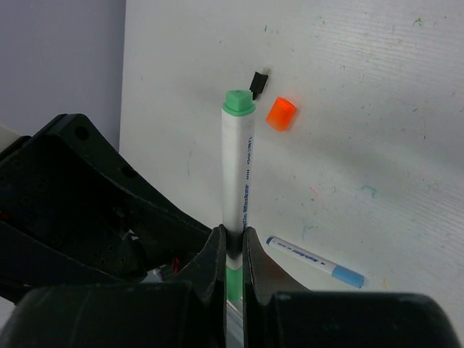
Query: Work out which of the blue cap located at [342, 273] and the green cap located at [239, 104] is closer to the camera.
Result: The green cap.
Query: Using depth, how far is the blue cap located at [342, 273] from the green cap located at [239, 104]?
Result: 26.0 cm.
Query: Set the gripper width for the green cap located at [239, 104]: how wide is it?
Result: 1.1 cm.
